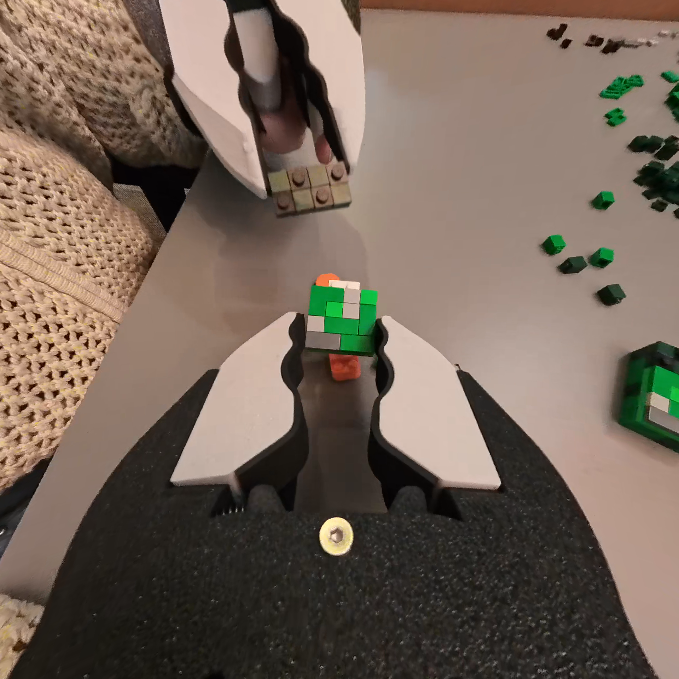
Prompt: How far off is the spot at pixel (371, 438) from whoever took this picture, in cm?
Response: Roughly 7.6 cm.

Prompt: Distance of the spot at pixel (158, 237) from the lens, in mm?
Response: Somewhere near 293 mm.

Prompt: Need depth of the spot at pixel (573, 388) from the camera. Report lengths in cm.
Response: The spot at pixel (573, 388) sits about 16.0 cm away.

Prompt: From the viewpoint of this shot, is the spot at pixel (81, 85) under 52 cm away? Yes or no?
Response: yes

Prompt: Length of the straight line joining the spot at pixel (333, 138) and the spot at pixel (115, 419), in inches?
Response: Best guess: 7.0 in.

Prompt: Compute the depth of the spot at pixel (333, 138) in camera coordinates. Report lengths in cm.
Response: Looks like 11.9 cm.

